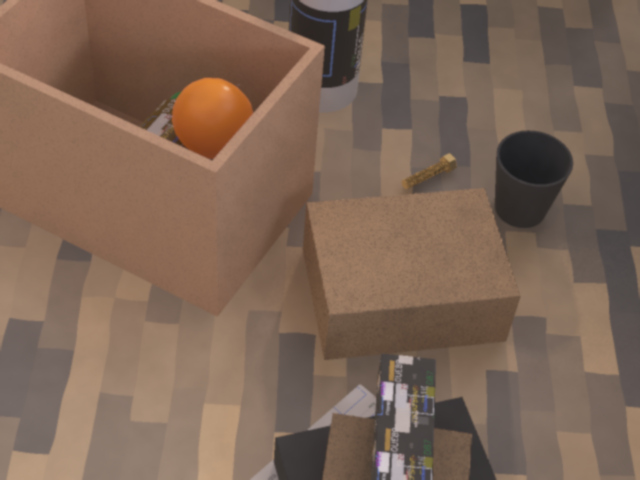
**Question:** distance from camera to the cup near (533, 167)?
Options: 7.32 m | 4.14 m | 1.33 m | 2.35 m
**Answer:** 1.33 m

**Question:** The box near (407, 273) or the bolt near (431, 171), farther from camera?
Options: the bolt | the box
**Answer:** the bolt

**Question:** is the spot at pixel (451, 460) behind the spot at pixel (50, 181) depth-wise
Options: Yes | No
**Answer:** No

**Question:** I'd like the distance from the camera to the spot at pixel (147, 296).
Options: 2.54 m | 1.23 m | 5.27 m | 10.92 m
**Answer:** 1.23 m

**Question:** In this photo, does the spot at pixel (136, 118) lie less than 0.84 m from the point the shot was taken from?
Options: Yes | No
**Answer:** No

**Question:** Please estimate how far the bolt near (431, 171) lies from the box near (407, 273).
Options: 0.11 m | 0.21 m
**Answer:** 0.21 m

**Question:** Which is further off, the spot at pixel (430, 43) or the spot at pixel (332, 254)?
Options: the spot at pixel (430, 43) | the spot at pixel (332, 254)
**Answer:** the spot at pixel (430, 43)

